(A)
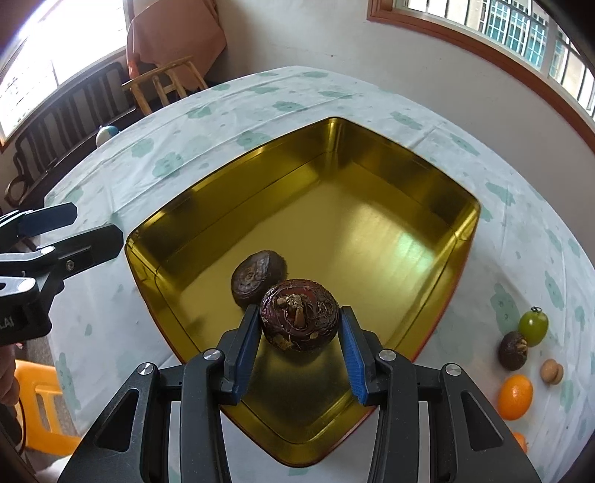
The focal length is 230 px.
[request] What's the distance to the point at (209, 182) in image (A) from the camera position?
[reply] 15.1 cm.
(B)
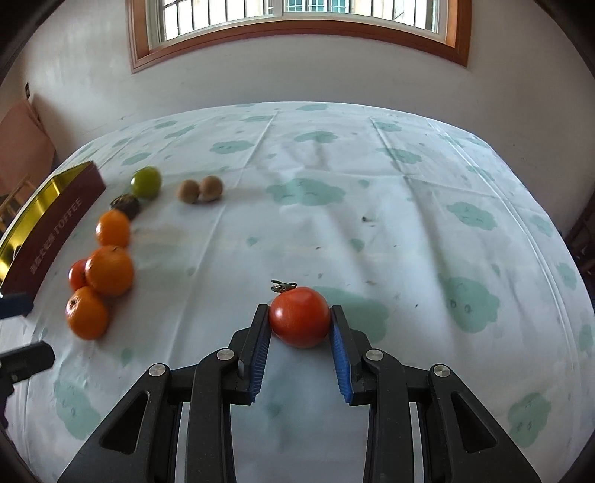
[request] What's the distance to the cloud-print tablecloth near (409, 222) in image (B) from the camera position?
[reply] 17.5 cm.
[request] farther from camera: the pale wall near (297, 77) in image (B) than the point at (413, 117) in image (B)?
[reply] Yep.
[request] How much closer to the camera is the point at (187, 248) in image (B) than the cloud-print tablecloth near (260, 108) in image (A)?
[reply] 15.7 cm.
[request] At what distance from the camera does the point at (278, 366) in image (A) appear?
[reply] 12.9 cm.
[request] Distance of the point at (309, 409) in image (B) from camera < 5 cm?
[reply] Nope.
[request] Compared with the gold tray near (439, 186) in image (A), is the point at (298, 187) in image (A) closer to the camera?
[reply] Nope.
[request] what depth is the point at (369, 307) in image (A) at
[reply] 15.1 cm.
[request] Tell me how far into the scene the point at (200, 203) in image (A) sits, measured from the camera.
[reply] 15.6 cm.
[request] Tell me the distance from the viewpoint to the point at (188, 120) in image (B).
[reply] 39.4 cm.
